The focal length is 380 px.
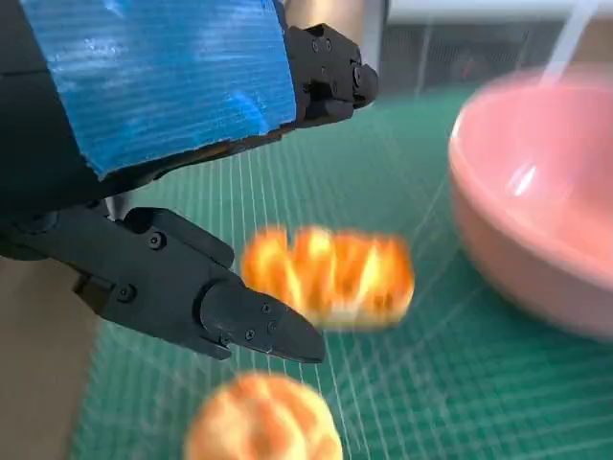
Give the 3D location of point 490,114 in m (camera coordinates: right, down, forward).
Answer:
(0.130, -0.083, 0.262)

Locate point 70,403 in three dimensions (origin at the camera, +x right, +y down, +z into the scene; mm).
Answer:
(-144, 105, 227)

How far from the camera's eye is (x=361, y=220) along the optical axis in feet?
1.043

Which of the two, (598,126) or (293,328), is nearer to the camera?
(293,328)

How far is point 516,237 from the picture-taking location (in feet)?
0.548

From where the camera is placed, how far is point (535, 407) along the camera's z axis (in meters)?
0.213

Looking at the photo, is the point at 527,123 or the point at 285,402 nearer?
the point at 285,402

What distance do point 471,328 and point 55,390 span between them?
0.270 metres

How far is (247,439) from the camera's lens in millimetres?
164

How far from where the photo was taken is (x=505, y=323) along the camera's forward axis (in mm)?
249

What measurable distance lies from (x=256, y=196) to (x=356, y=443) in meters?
0.215

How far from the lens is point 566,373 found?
22.4cm

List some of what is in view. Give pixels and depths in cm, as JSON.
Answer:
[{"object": "round bun", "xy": [263, 431], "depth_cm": 16.6}, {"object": "braided bread loaf", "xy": [329, 275], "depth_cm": 21.7}, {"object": "pink bowl", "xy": [546, 201], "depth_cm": 29.7}]

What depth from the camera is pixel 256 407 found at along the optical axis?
0.175 meters

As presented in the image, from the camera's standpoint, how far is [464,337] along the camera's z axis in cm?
24.4

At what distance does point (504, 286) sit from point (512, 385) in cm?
6.5

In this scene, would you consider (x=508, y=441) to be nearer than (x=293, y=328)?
No

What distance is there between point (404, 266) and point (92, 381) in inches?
8.24
